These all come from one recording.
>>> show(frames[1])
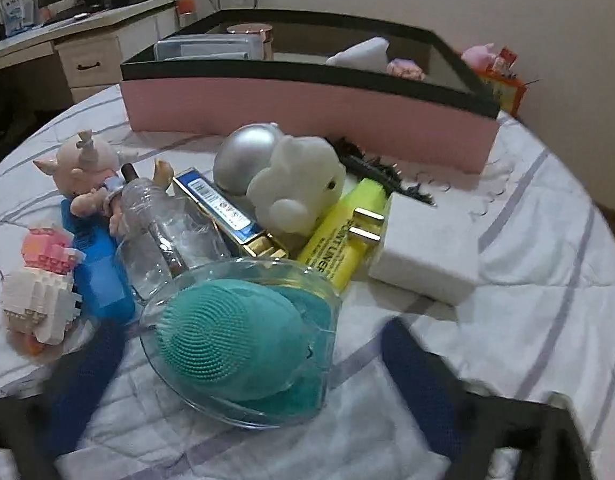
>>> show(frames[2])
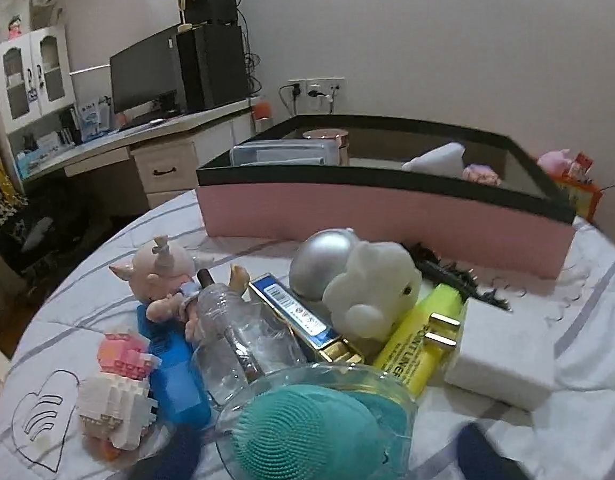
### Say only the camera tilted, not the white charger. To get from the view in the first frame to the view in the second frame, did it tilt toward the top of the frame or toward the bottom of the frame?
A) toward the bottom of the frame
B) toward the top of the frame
B

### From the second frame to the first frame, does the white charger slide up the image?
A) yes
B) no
A

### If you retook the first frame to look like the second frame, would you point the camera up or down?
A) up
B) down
A

